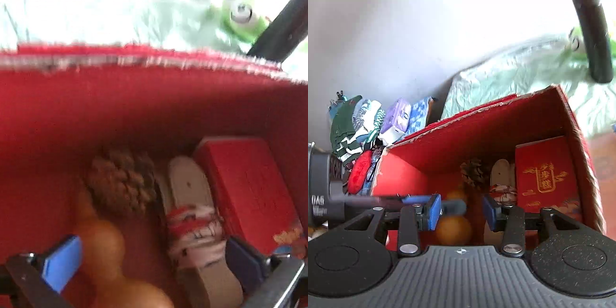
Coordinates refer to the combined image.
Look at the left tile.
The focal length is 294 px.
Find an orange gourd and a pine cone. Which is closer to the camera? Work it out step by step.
Orange gourd: at (109, 261), depth ≈ 17.9 cm
Pine cone: at (122, 183), depth ≈ 20.7 cm
Comparison: 17.9 < 20.7
Closer: orange gourd
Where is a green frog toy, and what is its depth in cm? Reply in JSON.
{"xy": [242, 16], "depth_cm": 42.0}
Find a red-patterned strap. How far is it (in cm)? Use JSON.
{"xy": [195, 222], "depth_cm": 22.0}
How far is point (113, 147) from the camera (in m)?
0.216
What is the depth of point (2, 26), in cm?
27.5
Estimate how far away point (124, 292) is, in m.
0.162
